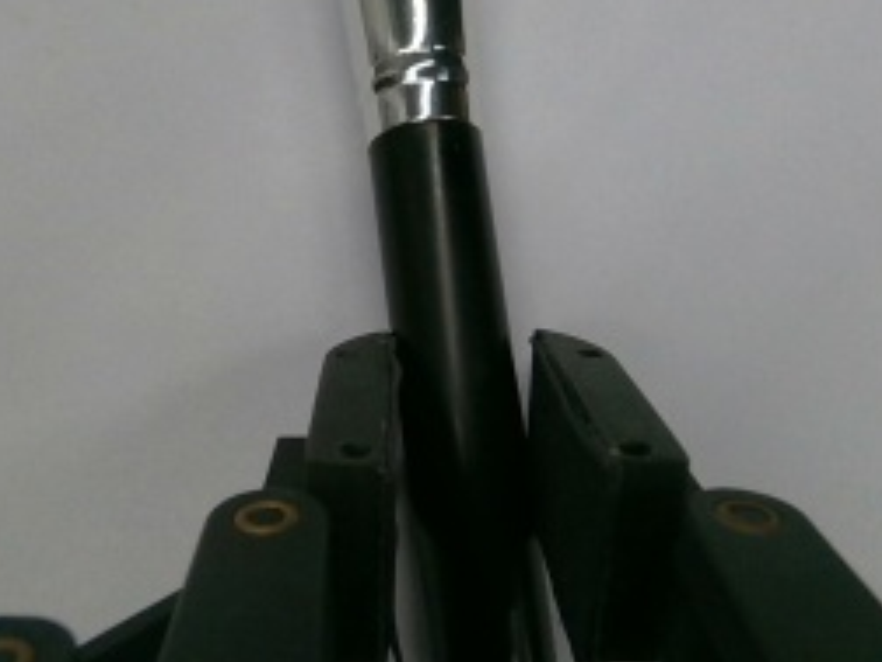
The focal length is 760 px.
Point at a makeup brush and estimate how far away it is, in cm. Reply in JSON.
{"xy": [449, 369], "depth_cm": 8.8}
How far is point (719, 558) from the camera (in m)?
0.062
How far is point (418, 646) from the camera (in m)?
0.103
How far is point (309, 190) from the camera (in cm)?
11.9
